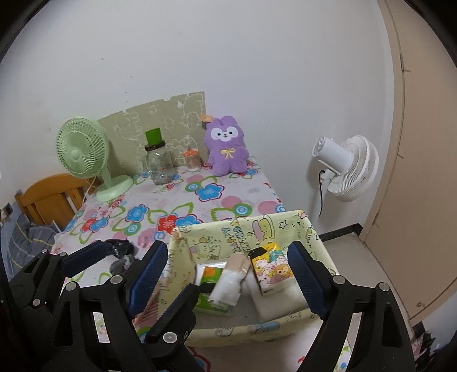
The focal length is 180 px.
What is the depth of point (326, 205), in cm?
93.8
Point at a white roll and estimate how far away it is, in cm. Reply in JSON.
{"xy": [228, 288], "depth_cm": 20.5}
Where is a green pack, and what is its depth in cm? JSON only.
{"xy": [212, 281], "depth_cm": 23.3}
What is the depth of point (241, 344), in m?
0.173
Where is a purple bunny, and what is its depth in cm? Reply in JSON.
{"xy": [226, 146], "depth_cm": 55.5}
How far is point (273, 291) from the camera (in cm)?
20.3
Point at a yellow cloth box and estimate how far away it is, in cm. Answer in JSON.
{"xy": [285, 229], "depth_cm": 25.6}
